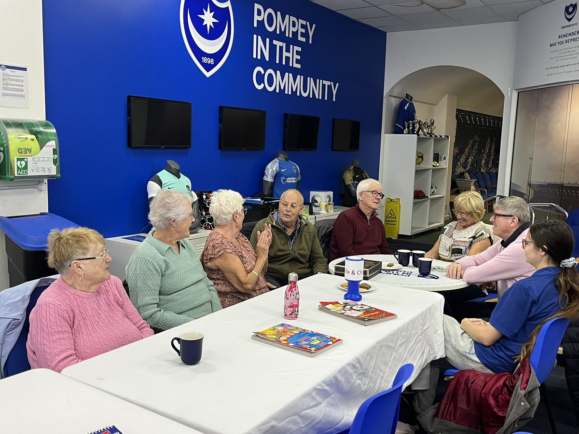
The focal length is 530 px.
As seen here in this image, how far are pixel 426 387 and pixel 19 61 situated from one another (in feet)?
11.2

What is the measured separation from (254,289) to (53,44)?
2.53m

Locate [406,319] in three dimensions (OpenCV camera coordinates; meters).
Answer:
(0.53, 0.47, 2.44)

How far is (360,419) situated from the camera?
4.77ft

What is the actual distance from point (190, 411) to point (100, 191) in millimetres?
3551

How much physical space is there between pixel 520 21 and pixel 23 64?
20.4 feet

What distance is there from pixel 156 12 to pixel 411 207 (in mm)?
5381

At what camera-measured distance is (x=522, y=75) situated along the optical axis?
6.99 m

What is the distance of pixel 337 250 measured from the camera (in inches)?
175

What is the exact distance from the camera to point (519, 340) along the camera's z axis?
2.46 meters

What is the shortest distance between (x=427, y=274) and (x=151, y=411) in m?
2.39

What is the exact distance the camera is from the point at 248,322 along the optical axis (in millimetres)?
2318

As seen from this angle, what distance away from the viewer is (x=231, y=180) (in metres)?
6.08

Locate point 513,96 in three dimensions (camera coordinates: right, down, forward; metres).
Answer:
(3.09, -1.66, 7.38)

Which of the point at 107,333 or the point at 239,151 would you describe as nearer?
the point at 107,333

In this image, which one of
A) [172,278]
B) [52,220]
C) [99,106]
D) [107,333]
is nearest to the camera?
[107,333]

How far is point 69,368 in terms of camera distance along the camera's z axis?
1.78m

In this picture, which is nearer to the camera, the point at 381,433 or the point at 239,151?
the point at 381,433

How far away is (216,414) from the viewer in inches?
59.1

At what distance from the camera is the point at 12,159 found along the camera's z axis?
11.7 feet

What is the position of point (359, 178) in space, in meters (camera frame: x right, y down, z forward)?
(1.04, -0.57, 7.91)

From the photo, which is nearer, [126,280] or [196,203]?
[126,280]

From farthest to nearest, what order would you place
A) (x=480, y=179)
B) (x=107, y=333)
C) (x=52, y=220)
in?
(x=480, y=179), (x=52, y=220), (x=107, y=333)
